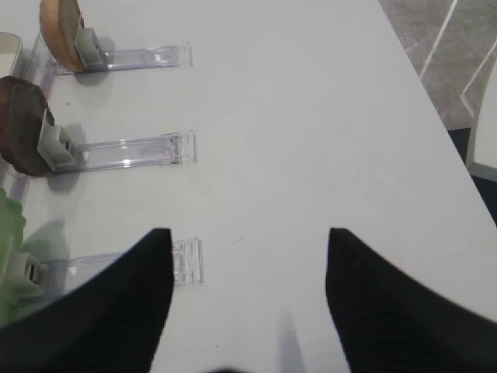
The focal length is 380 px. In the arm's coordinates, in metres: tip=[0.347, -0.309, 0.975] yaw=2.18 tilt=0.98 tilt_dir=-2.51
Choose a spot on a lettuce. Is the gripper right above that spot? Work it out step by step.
Lettuce: at (9, 232)
Where the gripper would land: (255, 356)
Offset right in the image ~ -0.185 m
Offset up in the image ~ 0.079 m
Image right, in the arm's axes = (cos(yaw), sin(yaw)) = (cos(2.18), sin(2.18)) = (-0.572, 0.820)
Image up, in the arm's axes = (-sin(yaw), cos(yaw)) = (-0.820, -0.572)
Move = offset right * image right + offset up * image up = -0.185 * (-0.572, 0.820) + 0.079 * (-0.820, -0.572) = (0.041, -0.197) m
Goal = tip + move = (0.347, -0.309) + (0.041, -0.197) = (0.388, -0.506) m
Length of the move = sqrt(0.041**2 + (-0.197)**2) = 0.201 m
Lined up (within 0.02 m)? 0.201 >= 0.02, so no
